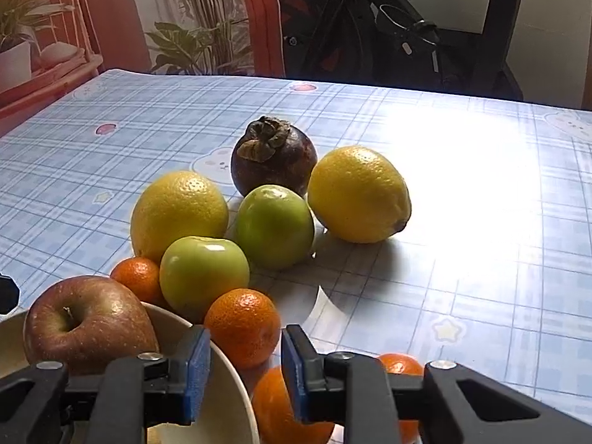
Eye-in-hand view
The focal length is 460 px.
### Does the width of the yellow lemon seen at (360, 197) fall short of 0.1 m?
Yes

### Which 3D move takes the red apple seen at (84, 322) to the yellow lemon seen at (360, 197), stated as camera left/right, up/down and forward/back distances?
Right by 0.13 m, up by 0.06 m, forward by 0.06 m

